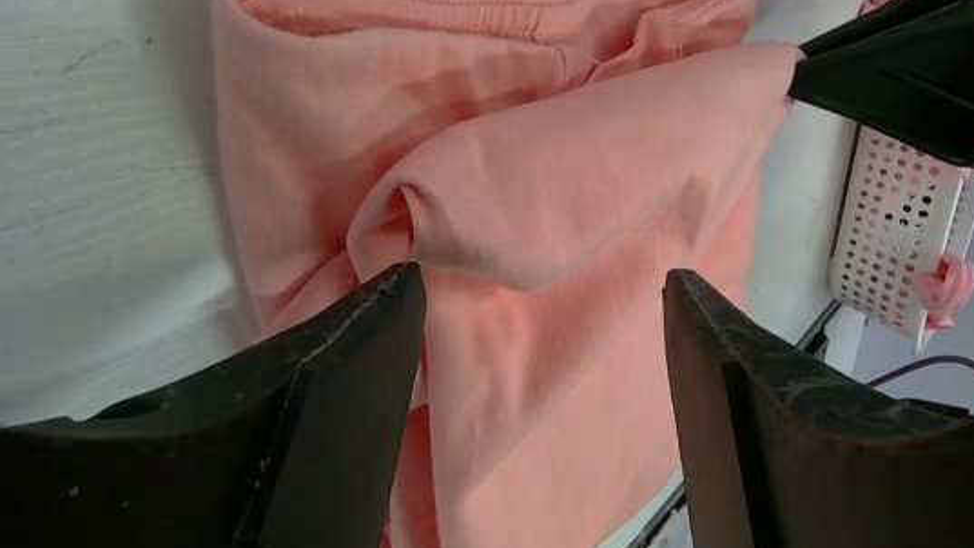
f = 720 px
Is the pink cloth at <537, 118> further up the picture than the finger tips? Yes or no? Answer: yes
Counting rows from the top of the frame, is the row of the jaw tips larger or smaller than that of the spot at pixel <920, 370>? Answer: smaller
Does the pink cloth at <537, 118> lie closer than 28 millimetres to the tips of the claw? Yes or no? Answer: no
